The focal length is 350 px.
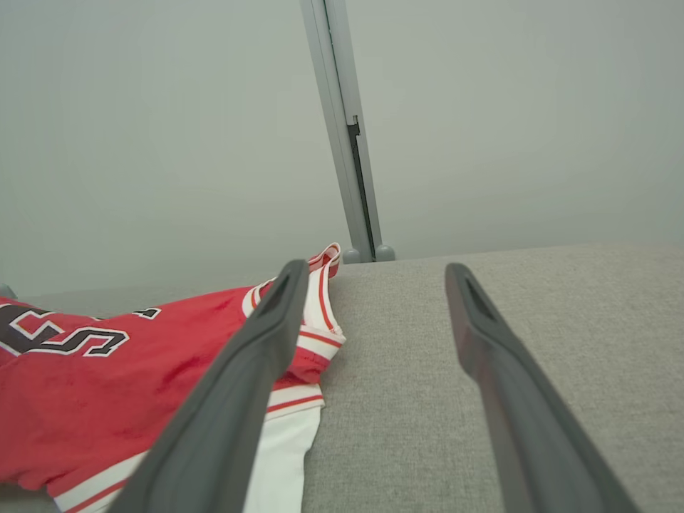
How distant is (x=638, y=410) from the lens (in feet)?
0.607

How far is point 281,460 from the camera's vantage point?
20.6 centimetres

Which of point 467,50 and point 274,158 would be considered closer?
point 467,50

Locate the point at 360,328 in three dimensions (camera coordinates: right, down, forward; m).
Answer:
(0.017, 0.061, 0.303)

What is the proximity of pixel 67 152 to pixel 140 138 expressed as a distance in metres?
0.179

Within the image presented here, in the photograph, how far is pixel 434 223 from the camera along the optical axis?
0.662 metres

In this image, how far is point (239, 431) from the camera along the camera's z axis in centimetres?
6.3

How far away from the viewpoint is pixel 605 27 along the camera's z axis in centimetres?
45.3

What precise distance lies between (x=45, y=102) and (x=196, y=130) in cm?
31.3

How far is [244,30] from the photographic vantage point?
57.4 centimetres

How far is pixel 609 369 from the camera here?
213mm

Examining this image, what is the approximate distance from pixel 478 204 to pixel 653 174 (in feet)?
0.965

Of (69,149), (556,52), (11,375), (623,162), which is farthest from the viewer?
(69,149)

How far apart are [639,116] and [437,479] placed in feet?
2.055

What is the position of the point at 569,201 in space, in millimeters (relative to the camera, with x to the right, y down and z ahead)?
(407, -100, 581)

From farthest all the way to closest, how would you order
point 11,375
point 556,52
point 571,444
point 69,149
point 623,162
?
point 69,149
point 623,162
point 556,52
point 11,375
point 571,444

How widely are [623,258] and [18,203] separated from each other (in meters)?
1.152

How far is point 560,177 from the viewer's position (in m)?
0.566

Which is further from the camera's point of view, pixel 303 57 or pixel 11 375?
pixel 303 57

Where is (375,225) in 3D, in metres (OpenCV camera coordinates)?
(0.069, -0.063, 0.694)

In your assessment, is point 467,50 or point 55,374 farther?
point 467,50

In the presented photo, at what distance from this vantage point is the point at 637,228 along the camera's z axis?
1.877ft

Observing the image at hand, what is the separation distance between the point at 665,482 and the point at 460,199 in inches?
20.84
